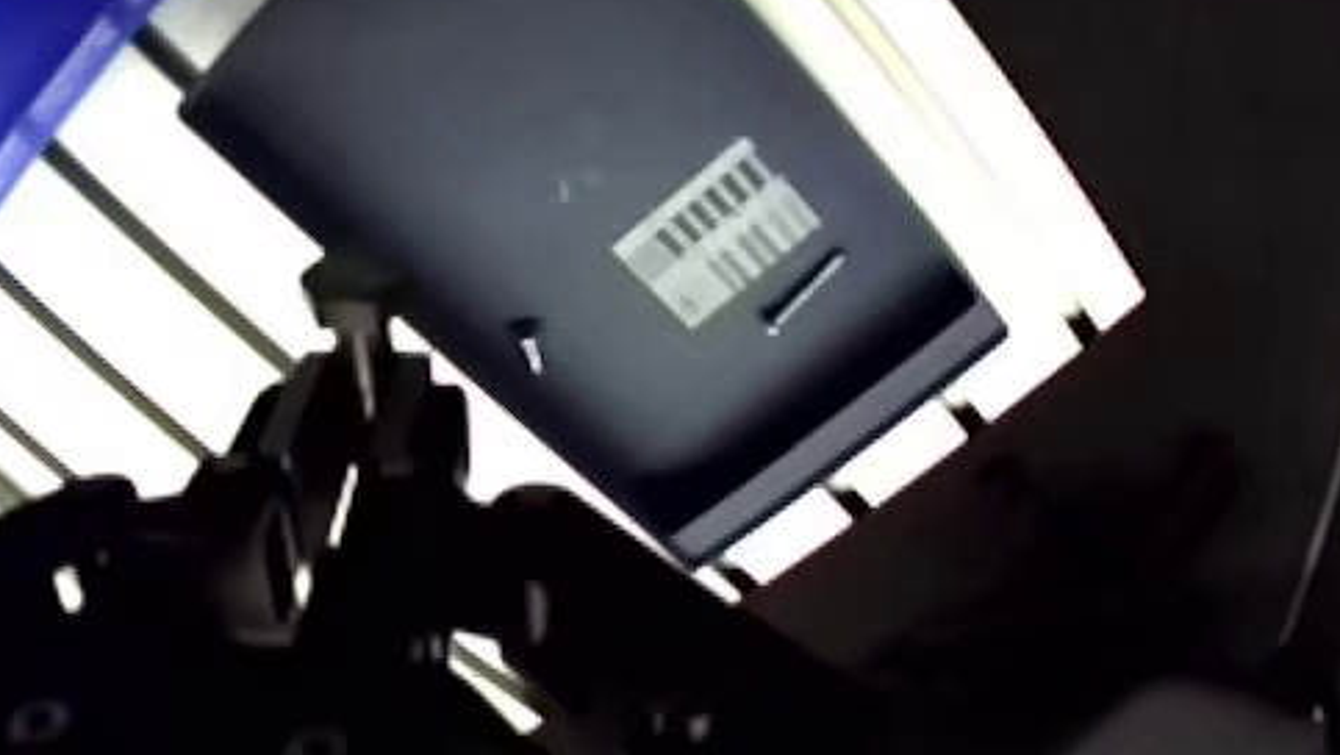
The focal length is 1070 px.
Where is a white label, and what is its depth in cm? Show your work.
Location: (733, 220)
Edge pixels: (652, 290), (783, 179)
Span in pixels = √((783 - 652)² + (290 - 179)²) = 172 px
True span ≈ 5.0 cm
Depth = focal length · true span / span in pixels = 1070 · 5.0 / 172 = 31.1 cm
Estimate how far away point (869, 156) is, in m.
0.270
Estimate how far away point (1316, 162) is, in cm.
128.2
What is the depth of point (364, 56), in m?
0.281
